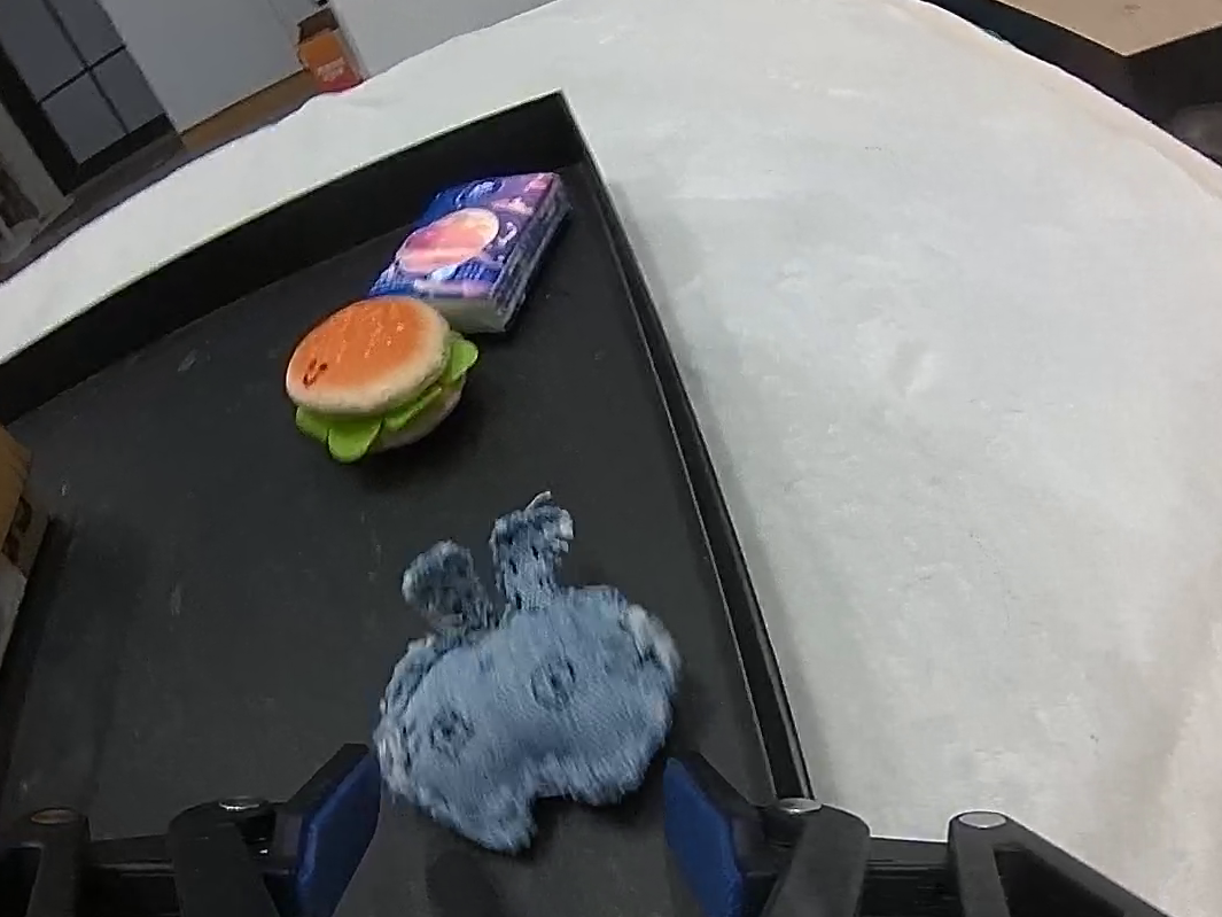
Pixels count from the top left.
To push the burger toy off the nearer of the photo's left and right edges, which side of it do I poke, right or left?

right

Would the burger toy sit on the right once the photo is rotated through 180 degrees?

yes

